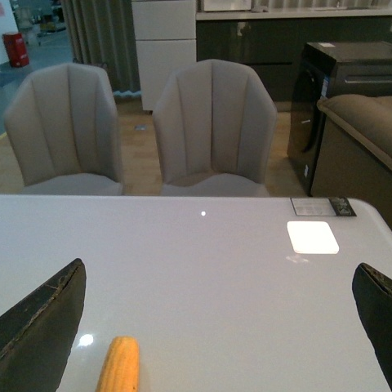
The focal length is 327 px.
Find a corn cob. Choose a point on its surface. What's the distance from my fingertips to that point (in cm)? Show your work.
Where the fingertips would meet: at (217, 273), depth ≈ 10.0 cm
Corn cob: at (119, 365), depth ≈ 37.3 cm
Ahead = object depth - fingertip depth = 37.3 - 10.0 = 27.3 cm
Right of the fingertips ≈ -9.2 cm
Down from the fingertips ≈ 16.9 cm
Total distance = √(ahead² + right² + down²) = √(27.3² + (-9.2)² + 16.9²) = 33.4 cm
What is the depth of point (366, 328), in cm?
9.5
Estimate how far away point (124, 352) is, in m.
0.394
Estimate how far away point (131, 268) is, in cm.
59.8
